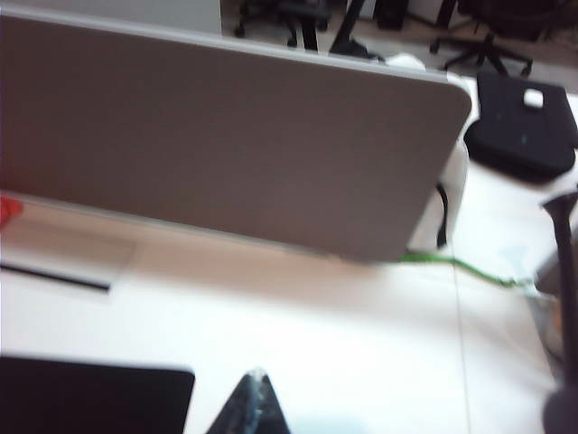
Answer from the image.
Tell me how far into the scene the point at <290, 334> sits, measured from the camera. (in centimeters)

58.5 cm or so.

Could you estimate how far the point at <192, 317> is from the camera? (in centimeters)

Estimated at 59.1 cm.

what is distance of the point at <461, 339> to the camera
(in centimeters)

I'd estimate 59.9 cm.

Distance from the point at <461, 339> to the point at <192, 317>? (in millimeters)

I'd say 389 mm.

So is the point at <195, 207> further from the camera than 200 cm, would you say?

no

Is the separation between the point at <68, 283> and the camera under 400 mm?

no

